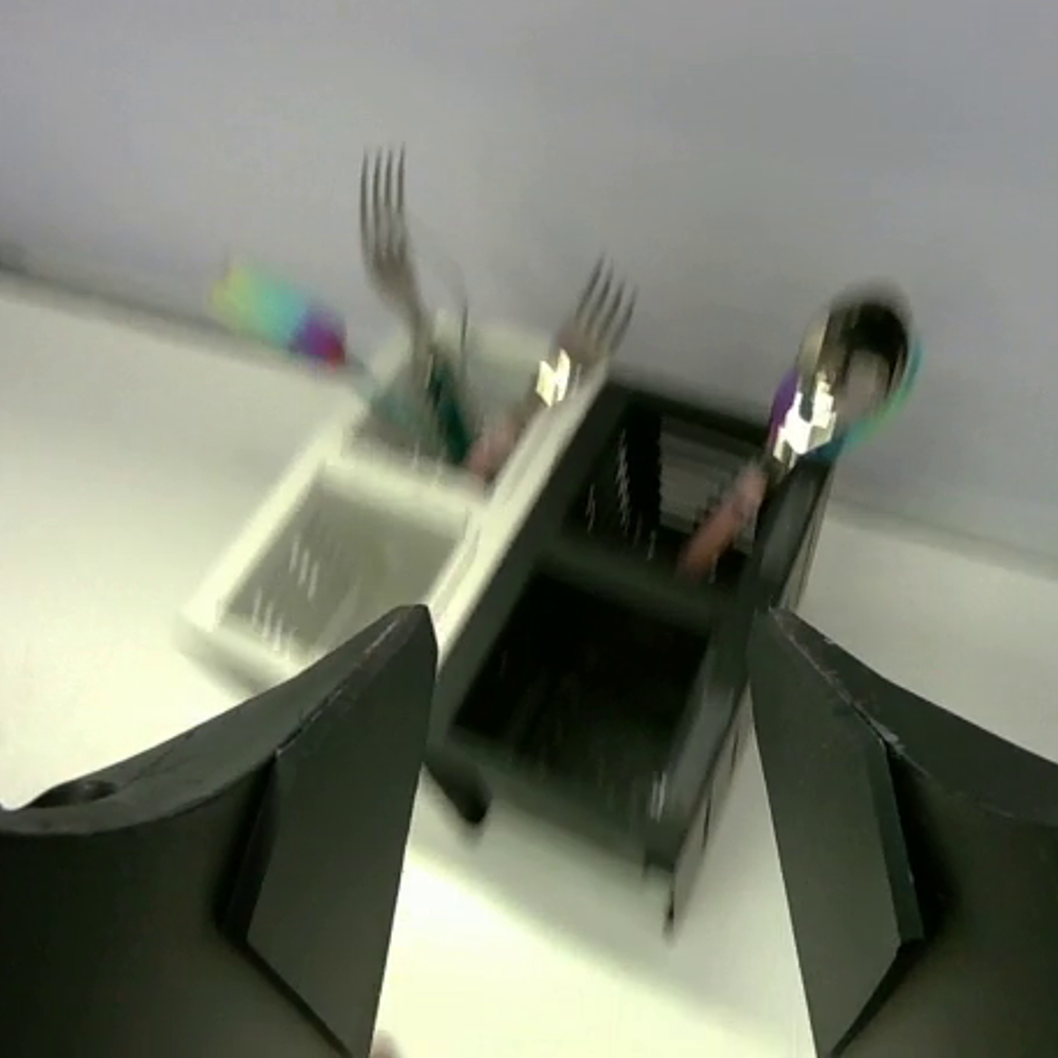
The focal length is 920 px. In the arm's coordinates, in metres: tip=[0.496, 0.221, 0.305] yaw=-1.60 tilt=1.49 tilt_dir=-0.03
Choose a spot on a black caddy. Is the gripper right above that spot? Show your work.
Black caddy: pixel (577, 700)
Where the gripper would land: (640, 960)
Error right in the picture ≈ -0.026 m
Error up in the picture ≈ 0.109 m
Picture right, in the arm's axes = (cos(yaw), sin(yaw)) = (cos(-1.60), sin(-1.60)) = (-0.029, -1.000)
Picture up, in the arm's axes = (-sin(yaw), cos(yaw)) = (1.000, -0.029)
Move = error right × picture right + error up × picture up = -0.026 × (-0.029, -1.000) + 0.109 × (1.000, -0.029) = (0.110, 0.023) m
Target = tip + move = (0.496, 0.221) + (0.110, 0.023) = (0.606, 0.244) m
Length of the move = √(0.110² + 0.023²) = 0.112 m
Lined up (within 0.02 m)? 0.112 ≥ 0.02, so no
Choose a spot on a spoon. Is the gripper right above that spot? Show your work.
Spoon: pixel (846, 376)
Where the gripper would land: (640, 960)
Error right in the picture ≈ 0.087 m
Error up in the picture ≈ 0.170 m
Picture right, in the arm's axes = (cos(yaw), sin(yaw)) = (cos(-1.60), sin(-1.60)) = (-0.029, -1.000)
Picture up, in the arm's axes = (-sin(yaw), cos(yaw)) = (1.000, -0.029)
Move = error right × picture right + error up × picture up = 0.087 × (-0.029, -1.000) + 0.170 × (1.000, -0.029) = (0.167, -0.092) m
Target = tip + move = (0.496, 0.221) + (0.167, -0.092) = (0.663, 0.129) m
Length of the move = √(0.167² + (-0.092)²) = 0.191 m
Lined up (within 0.02 m)? 0.191 ≥ 0.02, so no
